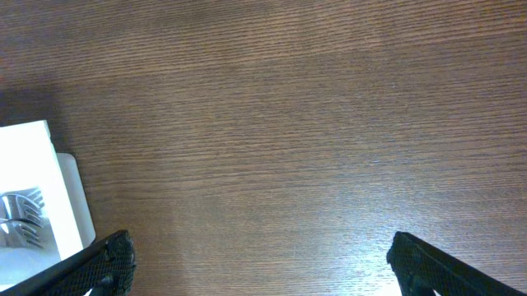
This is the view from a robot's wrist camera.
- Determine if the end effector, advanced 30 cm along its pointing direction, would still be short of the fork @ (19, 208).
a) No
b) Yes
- a
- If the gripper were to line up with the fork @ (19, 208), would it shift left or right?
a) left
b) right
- a
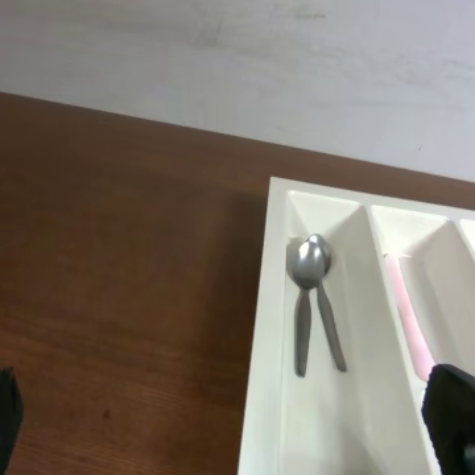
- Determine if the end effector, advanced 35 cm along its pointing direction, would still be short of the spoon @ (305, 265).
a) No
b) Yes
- a
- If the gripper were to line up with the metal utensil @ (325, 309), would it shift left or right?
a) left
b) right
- b
